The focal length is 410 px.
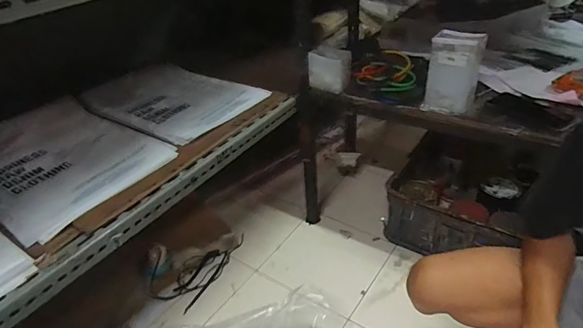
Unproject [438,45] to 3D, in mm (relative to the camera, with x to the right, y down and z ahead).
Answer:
(297, -239, 824)

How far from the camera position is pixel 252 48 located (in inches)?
64.77

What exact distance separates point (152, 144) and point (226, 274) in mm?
449

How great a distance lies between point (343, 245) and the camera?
1211mm

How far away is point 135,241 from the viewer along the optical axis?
42.94 inches

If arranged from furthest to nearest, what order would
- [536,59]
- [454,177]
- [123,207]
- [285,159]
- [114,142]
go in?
1. [285,159]
2. [454,177]
3. [536,59]
4. [114,142]
5. [123,207]

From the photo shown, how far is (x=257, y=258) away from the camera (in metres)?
1.181

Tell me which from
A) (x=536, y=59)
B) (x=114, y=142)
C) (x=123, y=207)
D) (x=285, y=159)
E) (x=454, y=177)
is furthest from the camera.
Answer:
(x=285, y=159)

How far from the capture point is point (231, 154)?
0.913 metres

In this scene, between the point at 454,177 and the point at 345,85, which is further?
the point at 454,177

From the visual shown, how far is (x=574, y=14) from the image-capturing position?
1304 millimetres

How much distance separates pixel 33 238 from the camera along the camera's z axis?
2.233 feet

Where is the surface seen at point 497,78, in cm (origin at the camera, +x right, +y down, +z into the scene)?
(48.4, -20.0, 95.6)

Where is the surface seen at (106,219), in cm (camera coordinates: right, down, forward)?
(-32.4, 9.7, 71.2)

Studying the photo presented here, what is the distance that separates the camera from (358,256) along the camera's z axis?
117.6 cm

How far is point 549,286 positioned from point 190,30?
1311 mm

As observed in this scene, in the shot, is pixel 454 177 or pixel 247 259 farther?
pixel 454 177

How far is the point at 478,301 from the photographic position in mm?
695

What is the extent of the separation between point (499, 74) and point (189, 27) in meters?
1.025

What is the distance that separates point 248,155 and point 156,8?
59.8 centimetres

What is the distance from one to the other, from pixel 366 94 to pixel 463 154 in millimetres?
515

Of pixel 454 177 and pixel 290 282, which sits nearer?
pixel 290 282

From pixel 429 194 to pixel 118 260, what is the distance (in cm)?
86.1
